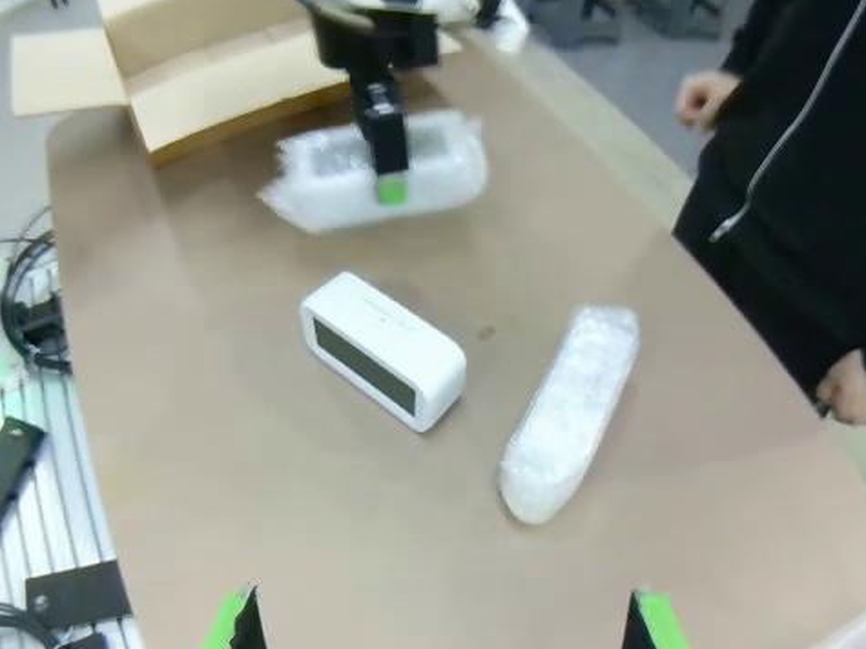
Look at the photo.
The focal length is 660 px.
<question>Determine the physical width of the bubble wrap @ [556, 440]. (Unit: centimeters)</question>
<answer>5.4 centimeters</answer>
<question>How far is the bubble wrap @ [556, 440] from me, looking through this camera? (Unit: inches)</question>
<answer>17.0 inches</answer>
